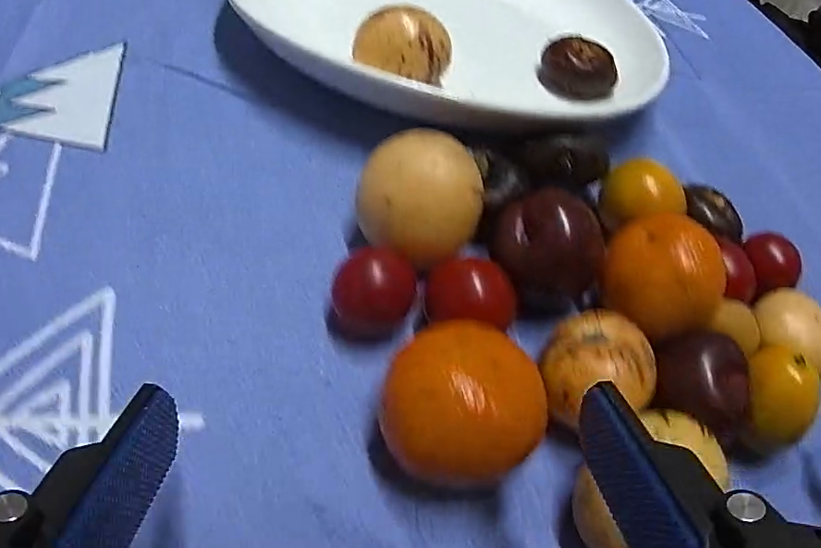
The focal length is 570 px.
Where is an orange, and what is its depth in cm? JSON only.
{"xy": [461, 417], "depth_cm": 13.3}
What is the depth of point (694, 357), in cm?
15.0
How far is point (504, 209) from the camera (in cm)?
19.0
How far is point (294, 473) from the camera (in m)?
0.149
